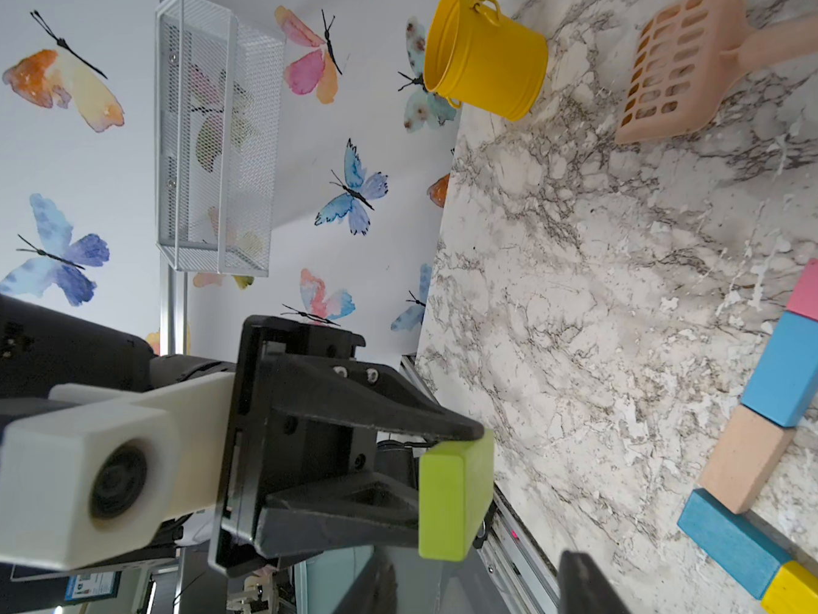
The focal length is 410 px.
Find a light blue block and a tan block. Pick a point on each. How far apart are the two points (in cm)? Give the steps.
Light blue block: at (803, 346), depth ≈ 23.0 cm
Tan block: at (750, 445), depth ≈ 25.2 cm
Difference across the image ≈ 5.9 cm
Depth difference = 25.2 - 23.0 = 2.2 cm
Total distance = √(difference across the image² + depth difference²) = √(5.9² + 2.2²) = 6.3 cm
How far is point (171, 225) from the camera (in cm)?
55.2
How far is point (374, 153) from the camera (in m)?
0.682
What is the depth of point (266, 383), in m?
0.156
